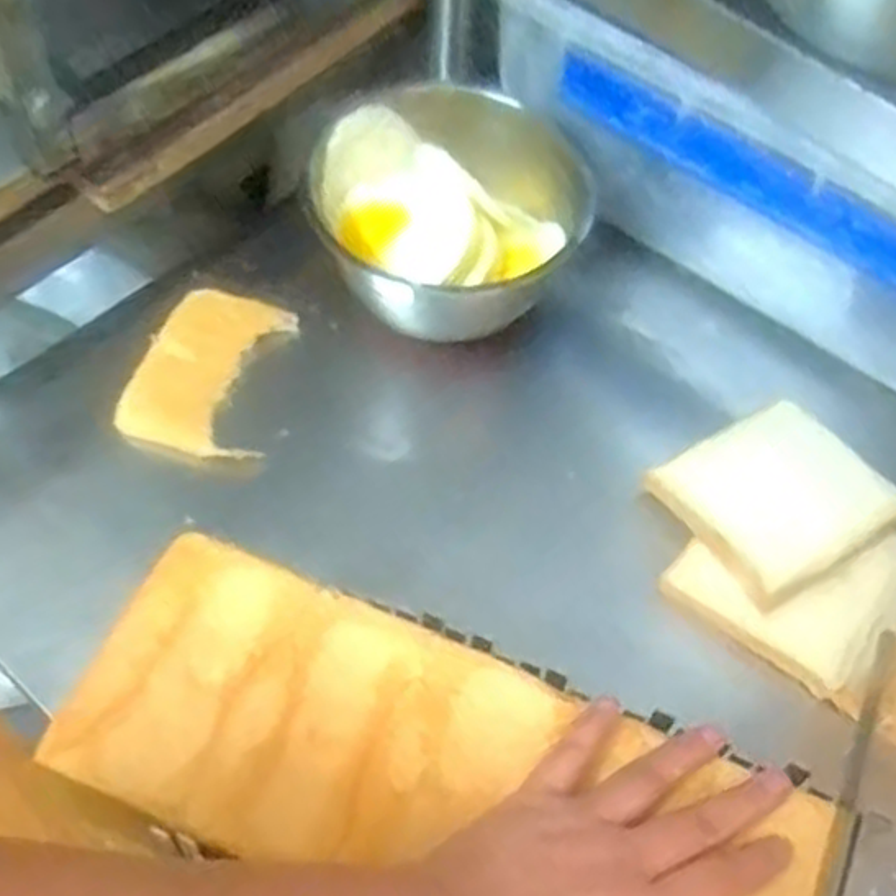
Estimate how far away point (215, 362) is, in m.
0.638
